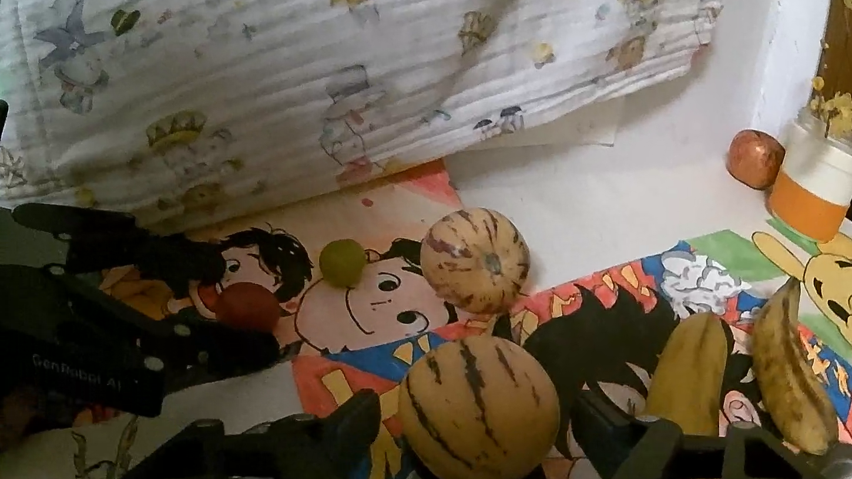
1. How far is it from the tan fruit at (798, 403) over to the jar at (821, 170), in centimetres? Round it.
24
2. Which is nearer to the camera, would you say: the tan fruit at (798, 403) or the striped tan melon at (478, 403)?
striped tan melon
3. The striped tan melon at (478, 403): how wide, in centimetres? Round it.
5
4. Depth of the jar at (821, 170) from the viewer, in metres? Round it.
0.28
